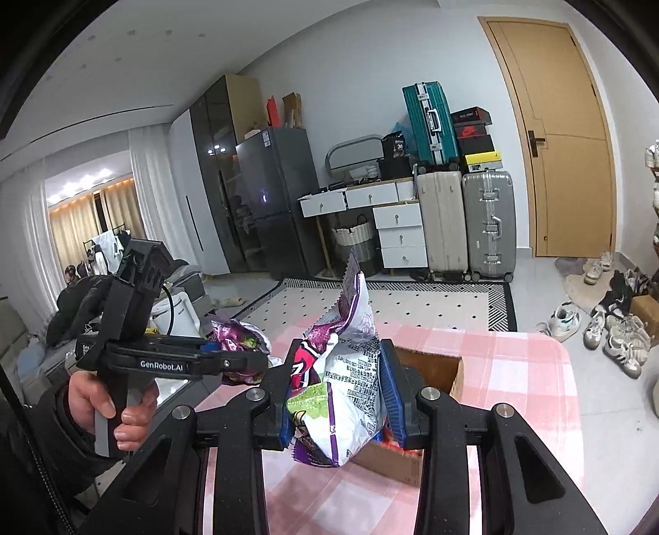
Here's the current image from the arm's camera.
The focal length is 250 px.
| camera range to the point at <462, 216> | 1.8 metres |
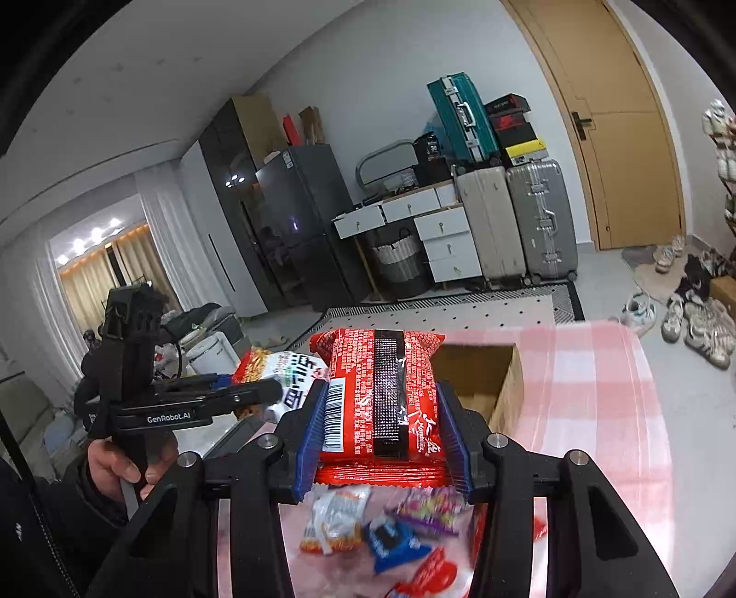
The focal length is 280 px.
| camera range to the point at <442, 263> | 2.3 metres |
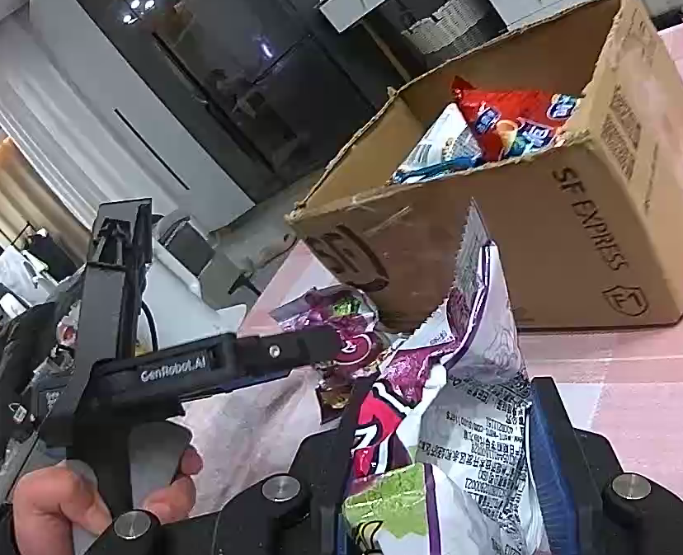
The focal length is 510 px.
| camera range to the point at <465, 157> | 0.3 metres |
